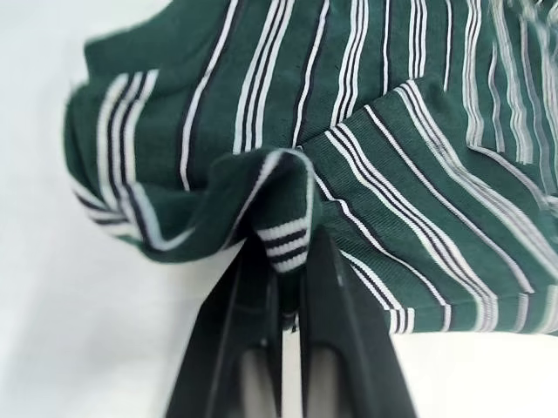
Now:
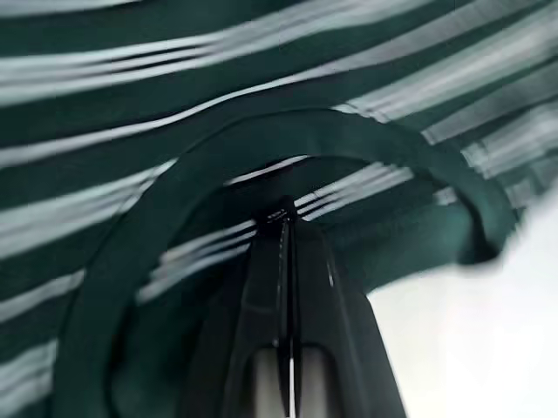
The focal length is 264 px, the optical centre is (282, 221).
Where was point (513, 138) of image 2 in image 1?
out of view
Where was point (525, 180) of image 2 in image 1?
out of view
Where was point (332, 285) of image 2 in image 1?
on the gripper
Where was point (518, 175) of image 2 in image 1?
out of view
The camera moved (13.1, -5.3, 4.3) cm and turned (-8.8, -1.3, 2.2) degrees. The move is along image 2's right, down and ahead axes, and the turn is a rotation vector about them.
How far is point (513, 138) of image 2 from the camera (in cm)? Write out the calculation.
In image 1: out of view, so can't triangulate
Estimated depth ~ 14.8 cm
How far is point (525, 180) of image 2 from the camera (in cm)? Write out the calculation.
In image 1: out of view, so can't triangulate
Estimated depth ~ 15.1 cm
